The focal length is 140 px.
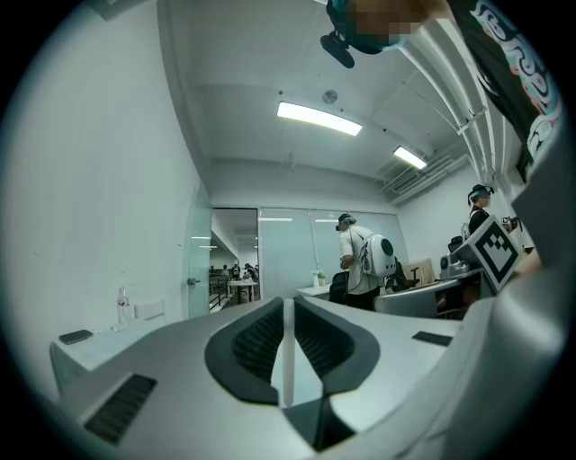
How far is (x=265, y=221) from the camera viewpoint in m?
2.498

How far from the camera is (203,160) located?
7.182 feet

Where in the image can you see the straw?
(287,359)

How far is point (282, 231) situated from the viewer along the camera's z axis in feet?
8.267

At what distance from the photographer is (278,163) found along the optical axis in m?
2.944

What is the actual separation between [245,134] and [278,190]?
4.161 feet

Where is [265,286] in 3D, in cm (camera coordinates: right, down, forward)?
(-35.7, 93.6, 211.7)

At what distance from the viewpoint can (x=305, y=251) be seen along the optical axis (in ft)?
8.227

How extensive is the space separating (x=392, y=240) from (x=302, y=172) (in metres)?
3.163

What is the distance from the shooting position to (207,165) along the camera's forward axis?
7.797ft

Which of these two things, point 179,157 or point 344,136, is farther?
point 344,136

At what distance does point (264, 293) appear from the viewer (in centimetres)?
207.2

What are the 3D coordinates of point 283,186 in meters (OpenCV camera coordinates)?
(-0.083, -0.930, 2.860)

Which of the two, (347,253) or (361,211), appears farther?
(361,211)

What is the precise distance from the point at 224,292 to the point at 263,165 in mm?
4261

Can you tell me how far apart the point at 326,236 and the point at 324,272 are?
729 millimetres

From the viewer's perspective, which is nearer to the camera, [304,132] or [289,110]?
[289,110]

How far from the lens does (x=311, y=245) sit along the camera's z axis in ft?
8.465
